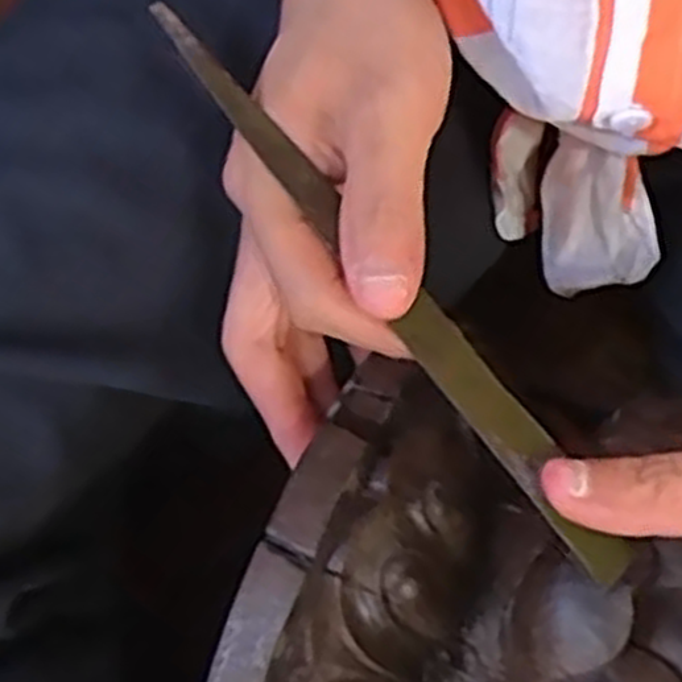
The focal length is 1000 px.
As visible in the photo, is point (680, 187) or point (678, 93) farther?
point (680, 187)

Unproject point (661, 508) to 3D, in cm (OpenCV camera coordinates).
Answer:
(7.5, 3.9, 24.3)

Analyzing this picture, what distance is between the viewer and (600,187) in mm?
346

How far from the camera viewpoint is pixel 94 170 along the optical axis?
30.6 centimetres

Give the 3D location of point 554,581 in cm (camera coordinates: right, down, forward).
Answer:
(5.4, 6.2, 26.4)

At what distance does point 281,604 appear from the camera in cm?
26.3

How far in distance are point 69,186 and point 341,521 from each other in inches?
5.19

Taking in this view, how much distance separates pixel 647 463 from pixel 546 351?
19.9cm

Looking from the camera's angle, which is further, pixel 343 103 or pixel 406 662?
pixel 406 662

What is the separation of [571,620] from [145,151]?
186mm

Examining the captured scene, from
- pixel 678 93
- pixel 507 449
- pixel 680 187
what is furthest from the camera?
pixel 680 187

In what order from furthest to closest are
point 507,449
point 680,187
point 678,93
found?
1. point 680,187
2. point 678,93
3. point 507,449

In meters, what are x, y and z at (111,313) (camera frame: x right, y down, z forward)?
(-0.072, -0.009, 0.309)

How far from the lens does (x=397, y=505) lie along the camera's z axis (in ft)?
0.928

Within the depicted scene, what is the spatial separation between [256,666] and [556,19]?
0.188 m

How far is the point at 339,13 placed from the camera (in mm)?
269

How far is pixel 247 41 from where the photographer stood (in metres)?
0.329

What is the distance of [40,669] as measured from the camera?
31.1cm

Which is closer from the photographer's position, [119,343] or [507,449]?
[507,449]

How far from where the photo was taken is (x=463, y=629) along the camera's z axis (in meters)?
0.296

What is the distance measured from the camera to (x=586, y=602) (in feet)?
0.842

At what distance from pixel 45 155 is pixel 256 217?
78mm

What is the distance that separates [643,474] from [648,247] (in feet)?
0.479
